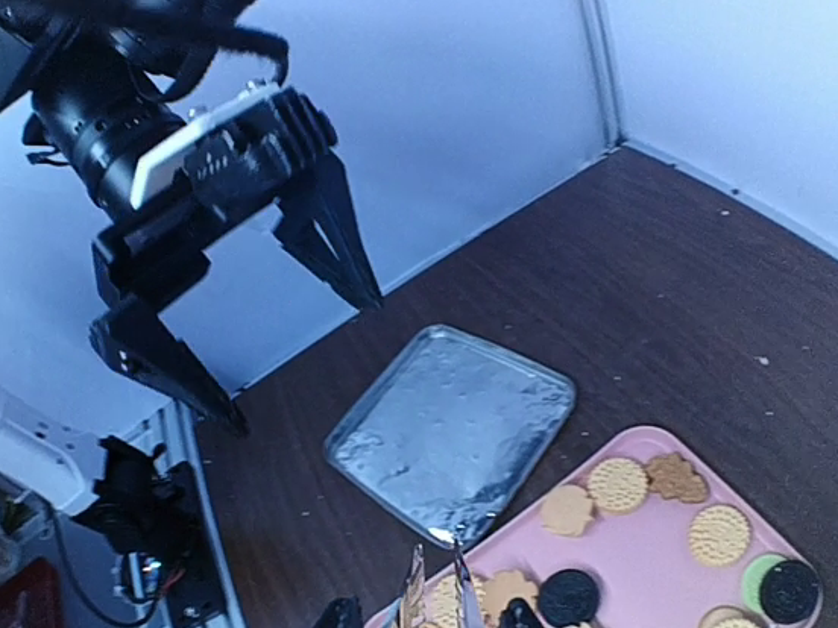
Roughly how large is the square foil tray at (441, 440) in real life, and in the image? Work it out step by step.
Physical size ≈ 19.0 cm
Edge pixels: (387, 509), (511, 352)
Size in the image = √((511 - 387)² + (509 - 352)²) = 200 px
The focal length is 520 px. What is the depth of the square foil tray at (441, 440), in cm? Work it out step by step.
Distance from the camera = focal length × physical size / size in the image = 520 × 19.0 / 200 = 49.4 cm
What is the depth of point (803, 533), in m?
0.297
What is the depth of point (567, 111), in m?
0.652
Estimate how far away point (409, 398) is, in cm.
50.9
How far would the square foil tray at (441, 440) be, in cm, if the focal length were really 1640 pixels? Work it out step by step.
Distance from the camera = focal length × physical size / size in the image = 1640 × 19.0 / 200 = 155.8 cm
